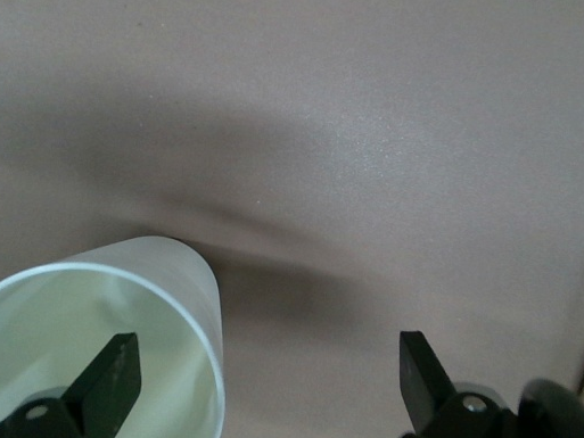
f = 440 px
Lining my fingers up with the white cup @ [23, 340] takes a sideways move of 81 millimeters to the left.
